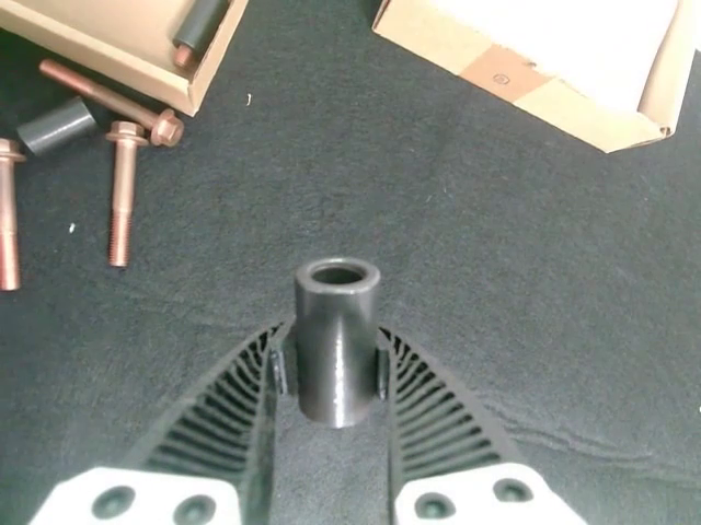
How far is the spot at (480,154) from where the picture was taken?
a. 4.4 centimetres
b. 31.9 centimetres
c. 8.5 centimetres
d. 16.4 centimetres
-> b
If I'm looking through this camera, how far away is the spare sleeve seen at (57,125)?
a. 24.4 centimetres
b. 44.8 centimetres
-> a
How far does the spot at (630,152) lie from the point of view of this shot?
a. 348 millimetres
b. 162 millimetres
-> a
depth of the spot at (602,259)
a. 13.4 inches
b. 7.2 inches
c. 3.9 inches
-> a
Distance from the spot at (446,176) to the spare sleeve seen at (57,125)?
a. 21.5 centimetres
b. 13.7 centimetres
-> a
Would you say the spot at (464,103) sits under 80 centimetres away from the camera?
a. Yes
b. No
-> a
